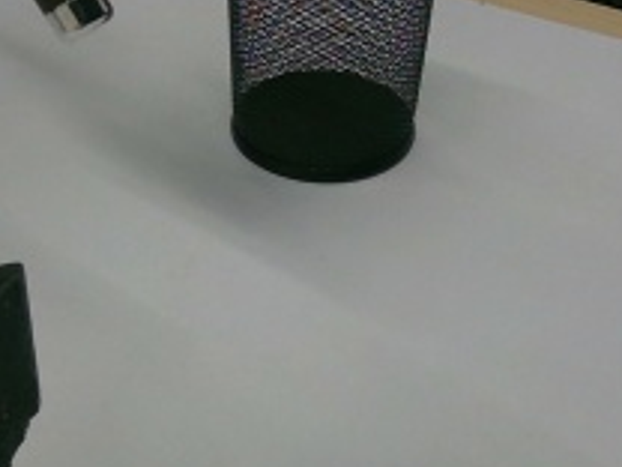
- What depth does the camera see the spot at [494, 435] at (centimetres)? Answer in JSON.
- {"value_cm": 18.9}
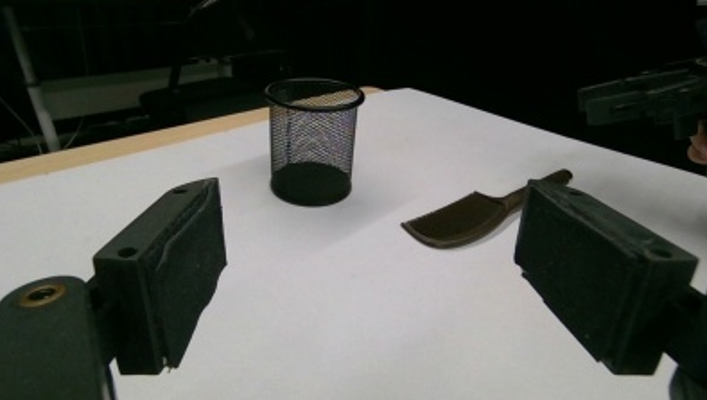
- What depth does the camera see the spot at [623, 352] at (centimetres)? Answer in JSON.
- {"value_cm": 7.7}
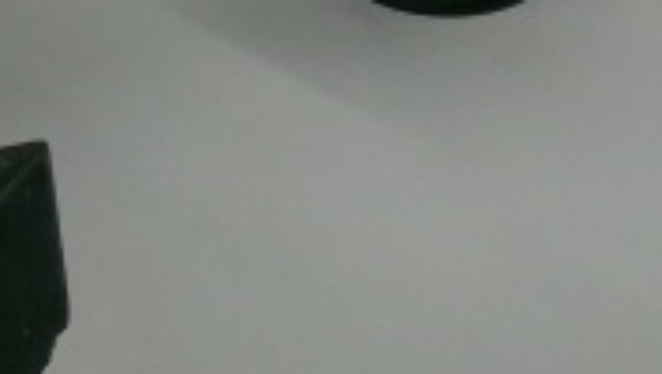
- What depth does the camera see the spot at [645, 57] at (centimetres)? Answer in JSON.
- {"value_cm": 24.7}
